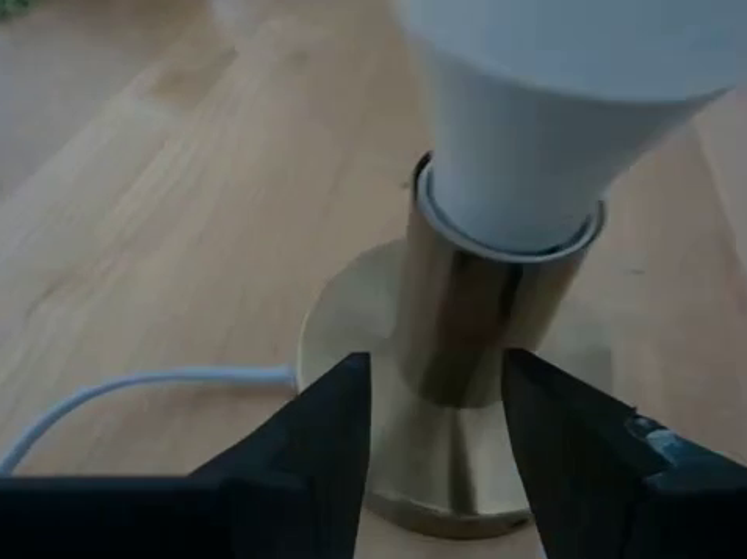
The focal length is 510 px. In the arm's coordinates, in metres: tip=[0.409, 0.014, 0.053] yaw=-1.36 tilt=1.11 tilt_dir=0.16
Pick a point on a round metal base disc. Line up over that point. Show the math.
Round metal base disc: at (445, 490)
Going straight down, the gripper lands at: (436, 374)
Error right in the picture ≈ 0.006 m
Error up in the picture ≈ -0.013 m
Picture right, in the arm's axes = (cos(yaw), sin(yaw)) = (cos(-1.36), sin(-1.36)) = (0.209, -0.978)
Picture up, in the arm's axes = (-sin(yaw), cos(yaw)) = (0.978, 0.209)
Move = error right * picture right + error up * picture up = 0.006 * (0.209, -0.978) + (-0.013) * (0.978, 0.209) = (-0.011, -0.009) m
Goal = tip + move = (0.409, 0.014) + (-0.011, -0.009) = (0.398, 0.005) m
Length of the move = sqrt((-0.011)^2 + (-0.009)^2) = 0.014 m
Already lined up (within 0.02 m)? 0.014 < 0.02, so yes
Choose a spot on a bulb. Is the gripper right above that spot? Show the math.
Bulb: at (564, 79)
Going straight down, the gripper lands at: (436, 374)
Error right in the picture ≈ 0.004 m
Error up in the picture ≈ -0.007 m, ignoring height (the point only appears above the landing spot because of the viewpoint)
Picture right, in the arm's axes = (cos(yaw), sin(yaw)) = (cos(-1.36), sin(-1.36)) = (0.209, -0.978)
Picture up, in the arm's axes = (-sin(yaw), cos(yaw)) = (0.978, 0.209)
Move = error right * picture right + error up * picture up = 0.004 * (0.209, -0.978) + (-0.007) * (0.978, 0.209) = (-0.006, -0.005) m
Goal = tip + move = (0.409, 0.014) + (-0.006, -0.005) = (0.403, 0.009) m
Length of the move = sqrt((-0.006)^2 + (-0.005)^2) = 0.008 m
Lined up (within 0.02 m)? 0.008 < 0.02, so yes
